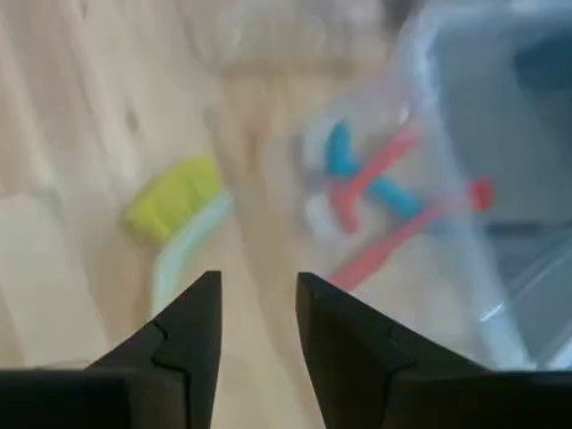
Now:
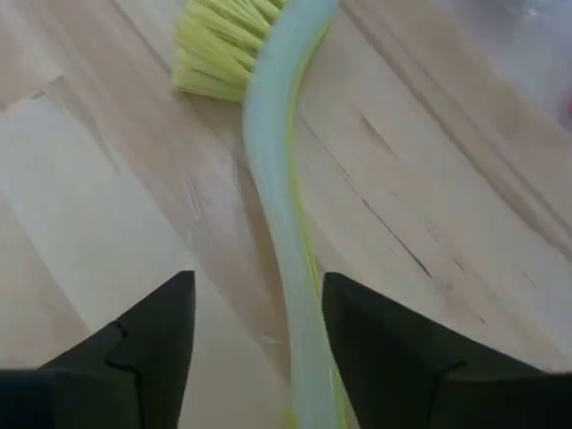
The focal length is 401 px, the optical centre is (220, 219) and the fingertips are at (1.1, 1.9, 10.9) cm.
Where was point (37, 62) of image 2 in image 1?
[38, 166]
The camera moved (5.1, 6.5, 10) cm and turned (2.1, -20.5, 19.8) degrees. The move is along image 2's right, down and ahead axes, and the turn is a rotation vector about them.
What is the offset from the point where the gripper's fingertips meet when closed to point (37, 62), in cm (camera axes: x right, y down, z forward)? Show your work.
Same point in image 1: (38, 166)
Lens distortion: small
Corrected for the turn = (38, 166) rotated by (-2.1, 20.5, -19.8) degrees = (186, 220)
Disparity in y = 220 - 62 = 158 px
Pixels from centre = 220 - 219 = 1 px
Depth = (focal length · move down - pixels from centre · move ahead) / disparity = (401 · 6.5 - 1 · 10) / 158 = (2606.5 - 10) / 158 = 2596.5 / 158 = 16.4 cm
Right of the camera ≈ -7.6 cm
Down from the camera ≈ -6.6 cm
From the fingertips = (right, down, depth) - fingertips = (-7.6, -6.6, 16.4) - (1.1, 1.9, 10.9) = (-8.7, -8.5, 5.5) cm
If I closed now, would that point be between the fingertips? no
